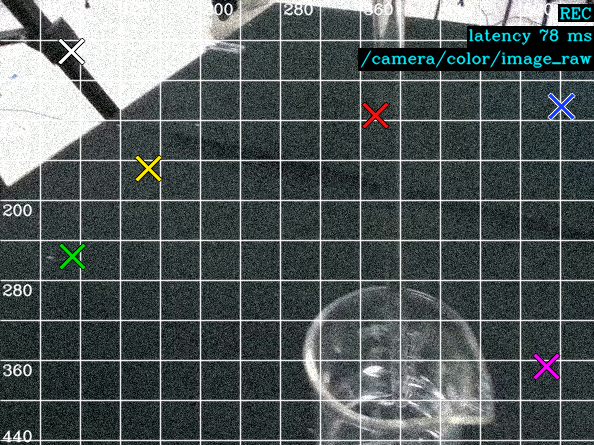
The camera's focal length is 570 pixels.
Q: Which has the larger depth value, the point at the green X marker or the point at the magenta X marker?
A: The point at the green X marker
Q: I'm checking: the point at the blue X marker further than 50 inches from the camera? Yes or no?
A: No
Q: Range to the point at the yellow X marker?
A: 20.0 inches
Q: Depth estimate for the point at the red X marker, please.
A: 21.6 inches
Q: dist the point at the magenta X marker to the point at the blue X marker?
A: 11.8 inches
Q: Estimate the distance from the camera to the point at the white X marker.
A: 22.0 inches
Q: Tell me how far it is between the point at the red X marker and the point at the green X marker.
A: 11.8 inches
